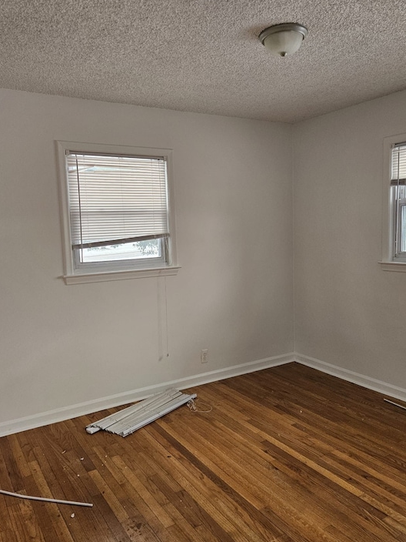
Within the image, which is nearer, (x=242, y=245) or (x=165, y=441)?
(x=165, y=441)

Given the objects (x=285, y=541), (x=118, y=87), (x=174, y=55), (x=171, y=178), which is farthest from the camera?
(x=171, y=178)

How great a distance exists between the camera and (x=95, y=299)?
3545 mm

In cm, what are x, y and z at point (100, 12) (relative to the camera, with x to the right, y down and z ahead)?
(-49, -124, 205)

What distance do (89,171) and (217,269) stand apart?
151 cm

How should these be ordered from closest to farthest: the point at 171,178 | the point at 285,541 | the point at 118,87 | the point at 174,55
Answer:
1. the point at 285,541
2. the point at 174,55
3. the point at 118,87
4. the point at 171,178

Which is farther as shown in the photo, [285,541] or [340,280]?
[340,280]

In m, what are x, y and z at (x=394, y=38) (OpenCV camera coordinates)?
(1.10, -1.34, 2.48)

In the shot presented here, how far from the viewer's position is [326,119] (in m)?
4.16

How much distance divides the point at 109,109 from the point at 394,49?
2.13m

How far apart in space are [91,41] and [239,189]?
218cm

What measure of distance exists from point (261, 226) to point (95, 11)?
9.08 feet

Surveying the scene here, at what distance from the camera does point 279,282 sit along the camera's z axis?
15.2 feet

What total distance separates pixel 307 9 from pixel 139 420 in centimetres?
290

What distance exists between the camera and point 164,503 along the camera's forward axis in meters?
2.37

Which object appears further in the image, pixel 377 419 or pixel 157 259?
pixel 157 259

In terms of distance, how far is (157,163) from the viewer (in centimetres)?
378

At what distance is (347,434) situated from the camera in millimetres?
3089

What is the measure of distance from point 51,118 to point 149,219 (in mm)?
1115

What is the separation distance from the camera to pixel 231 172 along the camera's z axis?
420 cm

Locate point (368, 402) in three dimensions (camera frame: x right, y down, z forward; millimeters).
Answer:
(1399, 1107, 3628)

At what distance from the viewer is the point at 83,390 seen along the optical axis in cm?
354

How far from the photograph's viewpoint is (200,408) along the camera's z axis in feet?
11.8
